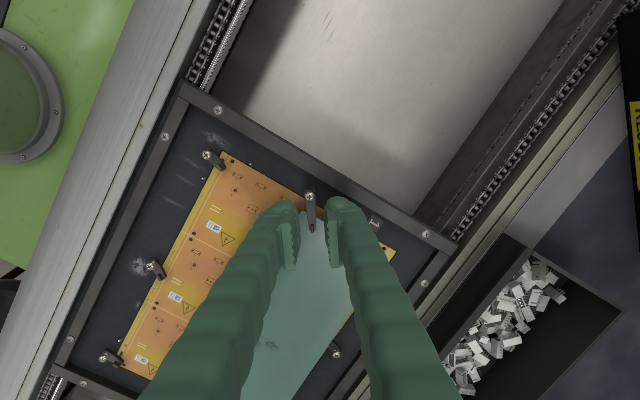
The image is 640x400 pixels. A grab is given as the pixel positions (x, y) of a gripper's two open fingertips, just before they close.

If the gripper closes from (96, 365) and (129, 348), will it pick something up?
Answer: Yes

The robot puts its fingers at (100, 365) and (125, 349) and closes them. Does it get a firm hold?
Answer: Yes

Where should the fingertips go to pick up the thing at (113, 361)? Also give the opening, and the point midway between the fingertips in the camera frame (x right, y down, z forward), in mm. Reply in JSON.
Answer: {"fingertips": [[101, 366], [123, 348]], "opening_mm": 31, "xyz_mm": [-196, 149, 300]}

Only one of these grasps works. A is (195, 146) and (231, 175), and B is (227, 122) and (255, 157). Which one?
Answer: A

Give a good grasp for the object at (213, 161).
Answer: [[194, 142], [233, 178]]

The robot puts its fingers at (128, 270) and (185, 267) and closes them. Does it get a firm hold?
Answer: Yes

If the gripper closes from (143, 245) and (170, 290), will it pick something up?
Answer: Yes

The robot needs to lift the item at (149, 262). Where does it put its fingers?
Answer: [[141, 274], [172, 262]]

